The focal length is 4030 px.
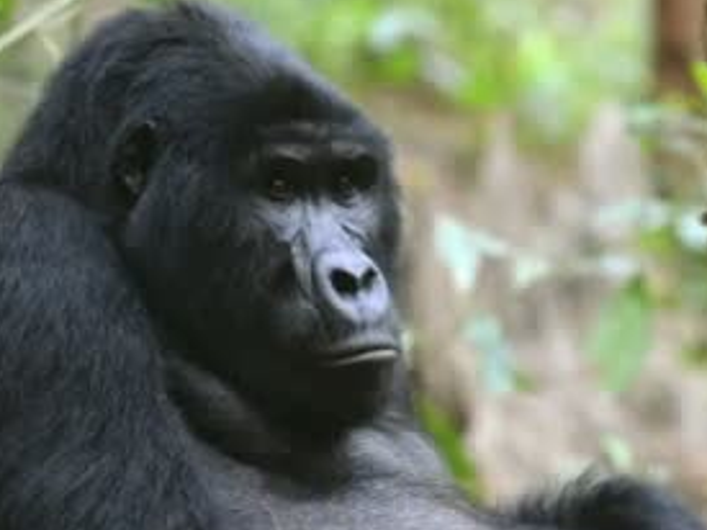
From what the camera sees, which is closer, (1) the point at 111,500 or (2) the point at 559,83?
(1) the point at 111,500

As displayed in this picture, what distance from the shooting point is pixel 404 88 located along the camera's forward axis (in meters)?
19.2

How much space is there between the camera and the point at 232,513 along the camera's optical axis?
20.9 feet

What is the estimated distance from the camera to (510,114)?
62.5ft

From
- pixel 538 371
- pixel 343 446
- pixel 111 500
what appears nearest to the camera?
pixel 111 500

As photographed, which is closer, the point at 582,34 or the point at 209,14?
the point at 209,14

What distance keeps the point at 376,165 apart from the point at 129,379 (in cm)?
121

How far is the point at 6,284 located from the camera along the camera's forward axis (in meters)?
6.12

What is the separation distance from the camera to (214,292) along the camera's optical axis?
667 cm

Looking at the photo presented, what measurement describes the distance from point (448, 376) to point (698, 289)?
384cm

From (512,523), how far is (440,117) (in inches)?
467

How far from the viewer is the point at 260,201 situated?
6794 mm

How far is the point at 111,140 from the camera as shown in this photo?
22.5 ft

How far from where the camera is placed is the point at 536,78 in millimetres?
19862

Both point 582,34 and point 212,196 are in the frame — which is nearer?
point 212,196

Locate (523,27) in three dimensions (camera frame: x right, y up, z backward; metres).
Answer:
(0.92, 1.29, -21.76)

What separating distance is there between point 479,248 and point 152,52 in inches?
145

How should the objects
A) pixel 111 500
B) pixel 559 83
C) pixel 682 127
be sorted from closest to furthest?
pixel 111 500 → pixel 682 127 → pixel 559 83

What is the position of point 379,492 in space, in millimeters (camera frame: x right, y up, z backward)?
(44, -394, -6966)

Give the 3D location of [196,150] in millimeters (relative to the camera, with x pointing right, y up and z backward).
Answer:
(-264, 193, -6799)

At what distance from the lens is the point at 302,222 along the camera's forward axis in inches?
267

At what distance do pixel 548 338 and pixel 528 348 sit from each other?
18 cm

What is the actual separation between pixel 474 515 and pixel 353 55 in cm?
1221
